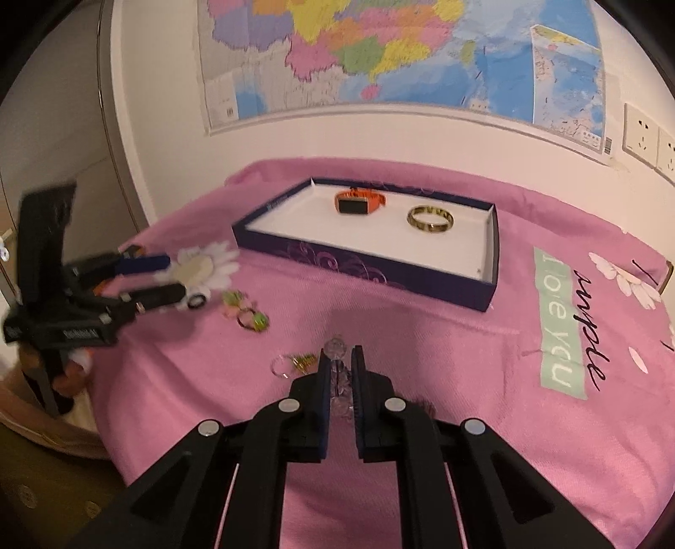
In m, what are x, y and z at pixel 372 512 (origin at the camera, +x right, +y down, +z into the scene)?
(0.018, 0.117, 0.099)

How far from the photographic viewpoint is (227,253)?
1.013 feet

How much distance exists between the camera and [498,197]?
340 millimetres

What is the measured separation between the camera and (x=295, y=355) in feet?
0.61

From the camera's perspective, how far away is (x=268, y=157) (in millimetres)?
554

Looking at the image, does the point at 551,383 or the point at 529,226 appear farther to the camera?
the point at 529,226

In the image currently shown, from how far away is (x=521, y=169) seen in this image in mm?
308

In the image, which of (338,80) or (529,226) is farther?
(338,80)

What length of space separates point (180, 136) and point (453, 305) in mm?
952

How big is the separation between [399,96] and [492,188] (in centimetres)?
21.8

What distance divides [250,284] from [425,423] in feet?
0.74

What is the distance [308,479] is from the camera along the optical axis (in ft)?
0.39

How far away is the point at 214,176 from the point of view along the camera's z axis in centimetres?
69.3

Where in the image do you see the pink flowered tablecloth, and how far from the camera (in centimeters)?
(443, 358), 17.1 centimeters

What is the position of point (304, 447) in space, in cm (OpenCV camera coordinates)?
(-1.0, 4.4, 6.3)

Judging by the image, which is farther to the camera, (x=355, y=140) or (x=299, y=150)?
(x=299, y=150)

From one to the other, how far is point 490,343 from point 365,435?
15.3 centimetres

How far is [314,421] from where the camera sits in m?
0.07
